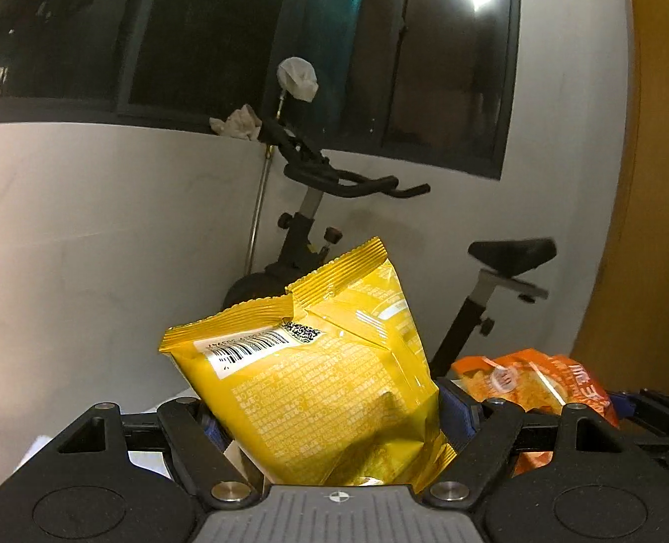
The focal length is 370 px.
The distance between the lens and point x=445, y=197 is 1.23 m.
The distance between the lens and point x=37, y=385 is 0.75 m.
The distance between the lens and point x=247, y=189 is 1.46 m.
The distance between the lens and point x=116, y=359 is 1.02 m.
